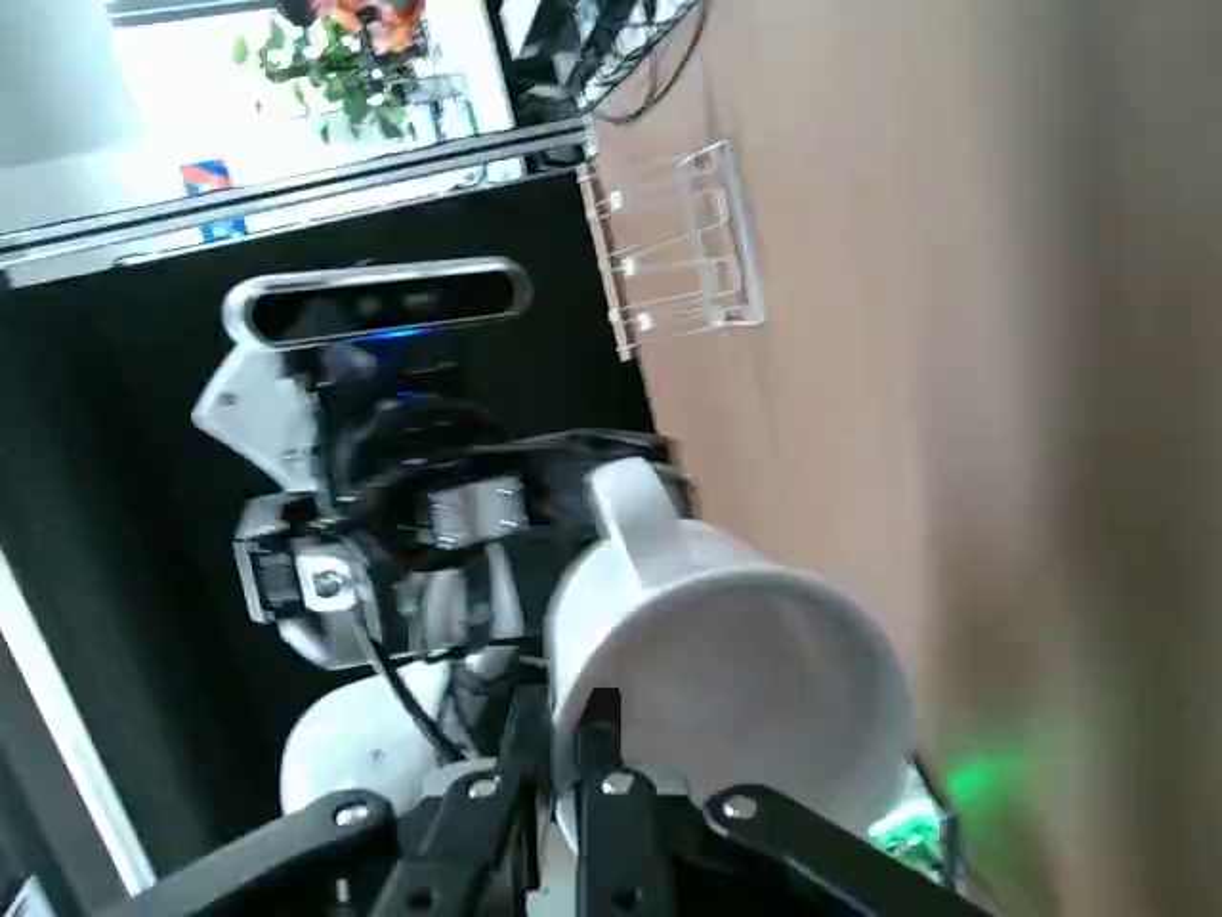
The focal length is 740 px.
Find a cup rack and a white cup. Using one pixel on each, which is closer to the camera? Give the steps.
Cup rack: at (684, 277), depth: about 113.8 cm
White cup: at (753, 677), depth: about 18.4 cm
Compare the depths: 18.4 < 113.8
Answer: white cup
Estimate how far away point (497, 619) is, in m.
0.25
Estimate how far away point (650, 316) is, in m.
1.33
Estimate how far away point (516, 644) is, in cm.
25.6
